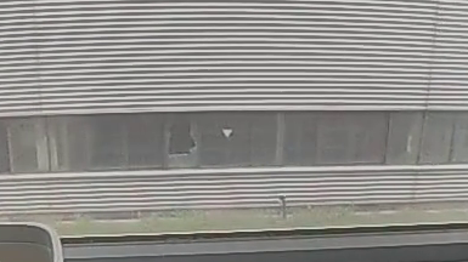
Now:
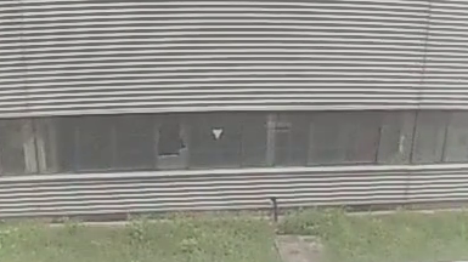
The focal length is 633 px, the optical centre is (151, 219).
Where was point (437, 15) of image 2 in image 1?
[431, 6]
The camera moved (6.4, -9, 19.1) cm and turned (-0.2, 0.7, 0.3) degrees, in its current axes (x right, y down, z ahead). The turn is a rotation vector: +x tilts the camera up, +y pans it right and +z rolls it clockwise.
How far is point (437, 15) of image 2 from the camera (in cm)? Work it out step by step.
Same point in image 1: (431, 6)
Lens distortion: too large to triangulate
Depth ≈ 101.4 cm
